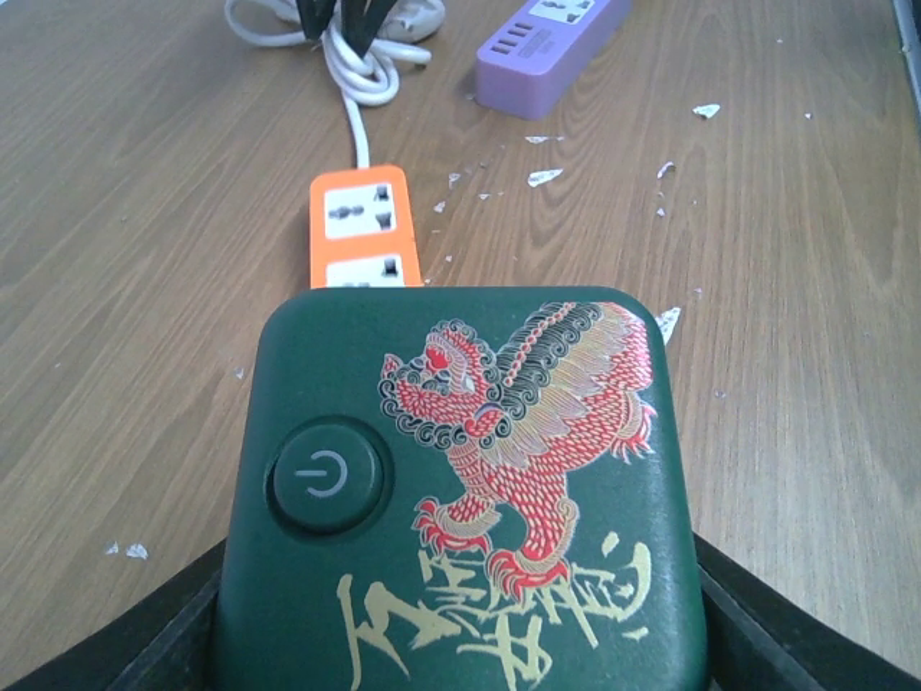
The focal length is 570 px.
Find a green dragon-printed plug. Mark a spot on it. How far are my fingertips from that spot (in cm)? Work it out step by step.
Where the fingertips would meet: pixel (462, 554), depth ≈ 9.5 cm
Green dragon-printed plug: pixel (462, 518), depth ≈ 6.5 cm
Ahead = object depth - fingertip depth = 6.5 - 9.5 = -3.0 cm
Right of the fingertips ≈ 0.0 cm
Down from the fingertips ≈ -1.5 cm
Total distance = sqrt(ahead^2 + right^2 + down^2) = sqrt((-3.0)^2 + 0.0^2 + (-1.5)^2) = 3.4 cm
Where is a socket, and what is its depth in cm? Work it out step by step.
Pixel: (363, 236)
Opposite edges: (310, 226), (412, 226)
Size in pixels = 412 - 310 = 102 px
Physical size ≈ 4.9 cm
Depth = focal length * physical size / size in pixels = 570 * 4.9 / 102 = 27.4 cm
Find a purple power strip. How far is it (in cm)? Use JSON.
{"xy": [538, 53], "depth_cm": 34.1}
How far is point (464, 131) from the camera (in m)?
0.351
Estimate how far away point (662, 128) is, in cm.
34.3
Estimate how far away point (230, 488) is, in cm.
23.2
